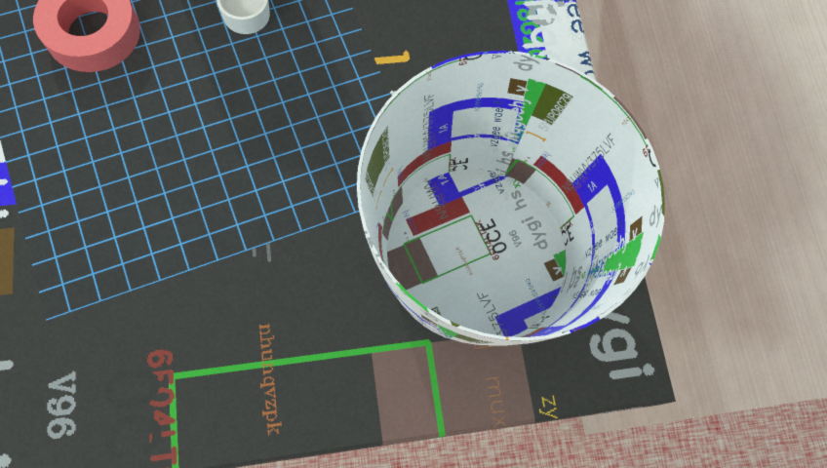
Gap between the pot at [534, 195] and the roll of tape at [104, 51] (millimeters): 202
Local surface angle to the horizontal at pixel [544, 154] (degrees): 80
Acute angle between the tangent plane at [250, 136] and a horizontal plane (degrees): 0
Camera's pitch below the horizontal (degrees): 71
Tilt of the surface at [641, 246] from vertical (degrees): 6
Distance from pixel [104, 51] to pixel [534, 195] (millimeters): 291
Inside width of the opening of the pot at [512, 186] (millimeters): 146
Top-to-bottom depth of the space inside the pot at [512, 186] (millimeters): 110
